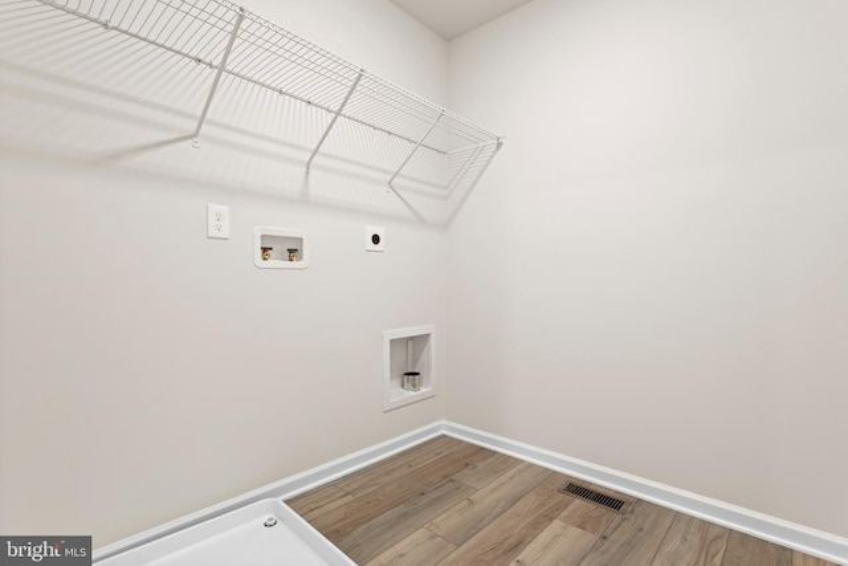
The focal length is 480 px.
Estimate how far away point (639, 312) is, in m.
1.775
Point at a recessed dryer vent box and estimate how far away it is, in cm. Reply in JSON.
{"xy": [408, 362], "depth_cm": 233.3}
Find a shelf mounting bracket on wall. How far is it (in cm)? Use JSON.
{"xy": [217, 76], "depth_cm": 137.8}
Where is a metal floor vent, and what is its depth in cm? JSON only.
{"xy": [592, 496], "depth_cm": 175.1}
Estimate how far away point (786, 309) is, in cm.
150.4
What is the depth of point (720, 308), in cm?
160.9
